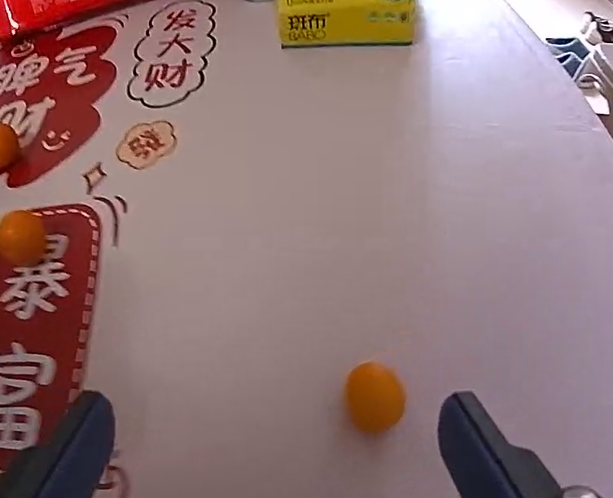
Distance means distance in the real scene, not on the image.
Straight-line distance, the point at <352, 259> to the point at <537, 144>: 20.4 centimeters.
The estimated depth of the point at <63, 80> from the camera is 45.3 centimeters.
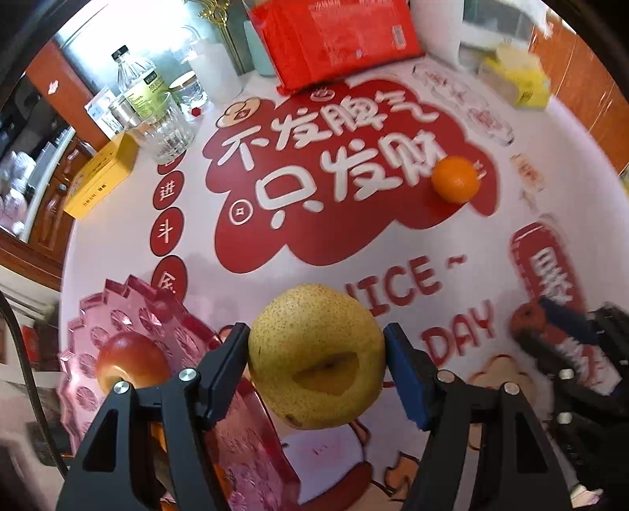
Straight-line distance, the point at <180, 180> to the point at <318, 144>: 18.1 centimeters.
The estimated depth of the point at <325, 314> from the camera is 9.4 centimeters.
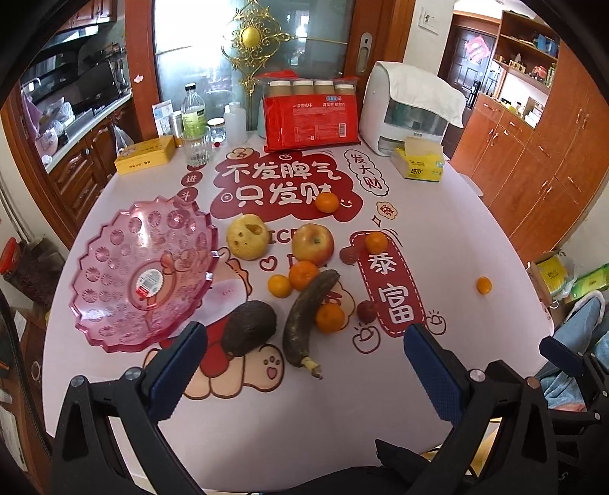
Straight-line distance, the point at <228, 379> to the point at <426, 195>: 60.4 centimeters.
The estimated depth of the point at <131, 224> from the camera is 34.3 centimeters.
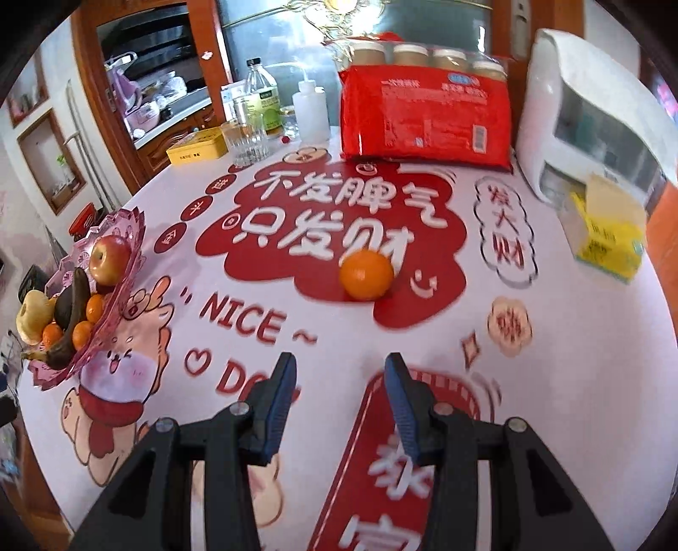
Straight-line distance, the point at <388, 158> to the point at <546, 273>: 29.3 centimeters.
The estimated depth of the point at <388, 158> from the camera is 37.8 centimeters.
